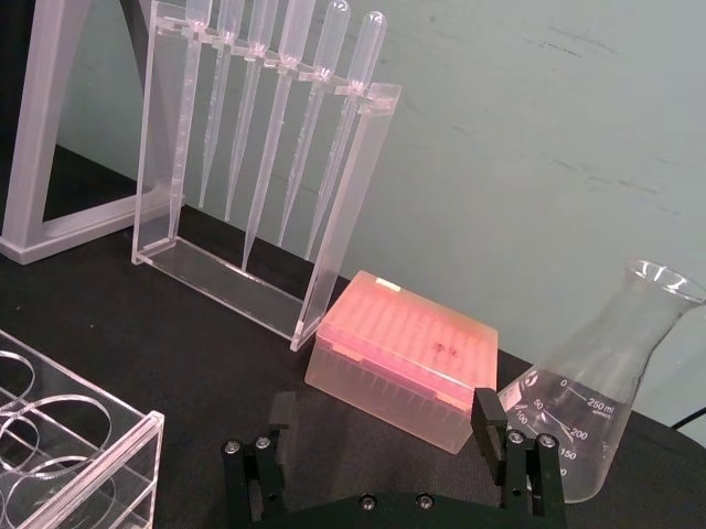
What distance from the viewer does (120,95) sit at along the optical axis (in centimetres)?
81.3

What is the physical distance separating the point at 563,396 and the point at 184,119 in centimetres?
31.4

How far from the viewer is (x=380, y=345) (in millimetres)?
282

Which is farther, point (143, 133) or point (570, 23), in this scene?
point (570, 23)

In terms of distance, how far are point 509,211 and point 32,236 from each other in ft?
1.926

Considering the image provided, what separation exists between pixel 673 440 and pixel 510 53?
47.9cm

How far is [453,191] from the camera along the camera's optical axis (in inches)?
26.51

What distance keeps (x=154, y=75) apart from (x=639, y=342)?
1.108ft

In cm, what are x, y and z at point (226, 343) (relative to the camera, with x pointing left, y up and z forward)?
(9.1, -5.7, 31.4)

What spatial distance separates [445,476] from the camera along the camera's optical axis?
0.277 m

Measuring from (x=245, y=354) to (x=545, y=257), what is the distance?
52.5cm

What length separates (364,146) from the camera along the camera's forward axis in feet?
0.861

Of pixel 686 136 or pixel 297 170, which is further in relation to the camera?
pixel 686 136

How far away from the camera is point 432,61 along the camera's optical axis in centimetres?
60.1

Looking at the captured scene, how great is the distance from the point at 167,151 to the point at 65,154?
259 mm

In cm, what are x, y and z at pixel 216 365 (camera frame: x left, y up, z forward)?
(9.2, -6.8, 29.5)

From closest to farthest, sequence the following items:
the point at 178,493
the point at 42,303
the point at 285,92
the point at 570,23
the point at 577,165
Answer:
the point at 178,493
the point at 285,92
the point at 42,303
the point at 570,23
the point at 577,165

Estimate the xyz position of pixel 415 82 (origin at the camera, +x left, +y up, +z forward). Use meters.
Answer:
(-0.090, 0.263, 0.620)

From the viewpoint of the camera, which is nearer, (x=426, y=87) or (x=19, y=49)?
(x=19, y=49)

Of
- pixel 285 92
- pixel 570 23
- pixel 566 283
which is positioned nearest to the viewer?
pixel 285 92

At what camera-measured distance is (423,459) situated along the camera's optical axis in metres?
0.282

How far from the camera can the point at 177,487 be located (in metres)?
0.222

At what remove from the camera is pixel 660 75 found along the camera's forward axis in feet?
1.726
